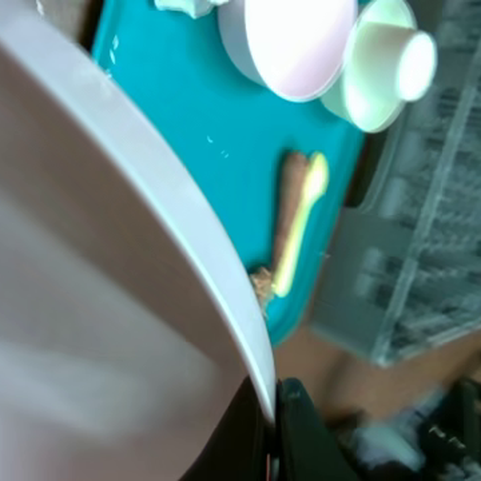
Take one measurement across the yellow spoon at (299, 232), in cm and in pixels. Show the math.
Actual span ≈ 15.6 cm
Edges: (280, 295), (324, 156)
Span in the image = √((324 − 280)² + (295 − 156)²) = 146 px
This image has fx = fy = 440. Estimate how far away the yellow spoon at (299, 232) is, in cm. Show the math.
Depth = focal length × actual span ÷ span in the image = 440 × 15.6 ÷ 146 = 47.0 cm
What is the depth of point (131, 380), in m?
0.13
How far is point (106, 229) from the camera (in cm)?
9.8
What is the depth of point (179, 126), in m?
0.32
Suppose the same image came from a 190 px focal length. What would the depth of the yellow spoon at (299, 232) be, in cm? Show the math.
Depth = focal length × actual span ÷ span in the image = 190 × 15.6 ÷ 146 = 20.3 cm
